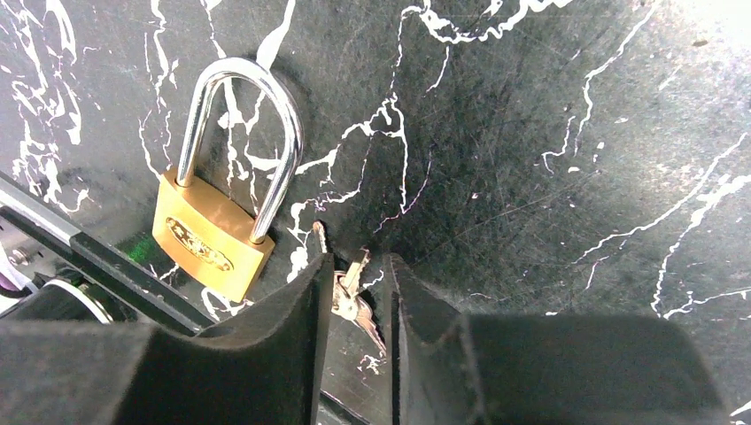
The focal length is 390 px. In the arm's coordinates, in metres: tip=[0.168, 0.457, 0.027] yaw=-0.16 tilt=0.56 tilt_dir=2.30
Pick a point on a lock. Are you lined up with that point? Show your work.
Lock: pixel (210, 235)
Going straight down, the gripper lands at: (364, 251)
Offset right in the image ≈ -0.065 m
Offset up in the image ≈ 0.001 m
Image right, in the arm's axes = (cos(yaw), sin(yaw)) = (cos(-0.16), sin(-0.16)) = (0.987, -0.159)
Image up, in the arm's axes = (-sin(yaw), cos(yaw)) = (0.159, 0.987)
Move = offset right × image right + offset up × image up = -0.065 × (0.987, -0.159) + 0.001 × (0.159, 0.987) = (-0.064, 0.011) m
New position = tip + move = (0.168, 0.457) + (-0.064, 0.011) = (0.104, 0.468) m
Distance to move = √((-0.064)² + 0.011²) = 0.065 m
Lined up (within 0.02 m)? 0.065 ≥ 0.02, so no
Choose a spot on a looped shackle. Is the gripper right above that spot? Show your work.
Looped shackle: pixel (230, 66)
Going straight down, the gripper lands at: (364, 251)
Offset right in the image ≈ -0.042 m
Offset up in the image ≈ 0.069 m
Image right, in the arm's axes = (cos(yaw), sin(yaw)) = (cos(-0.16), sin(-0.16)) = (0.987, -0.159)
Image up, in the arm's axes = (-sin(yaw), cos(yaw)) = (0.159, 0.987)
Move = offset right × image right + offset up × image up = -0.042 × (0.987, -0.159) + 0.069 × (0.159, 0.987) = (-0.030, 0.075) m
New position = tip + move = (0.168, 0.457) + (-0.030, 0.075) = (0.138, 0.532) m
Distance to move = √((-0.030)² + 0.075²) = 0.081 m
Lined up (within 0.02 m)? 0.081 ≥ 0.02, so no
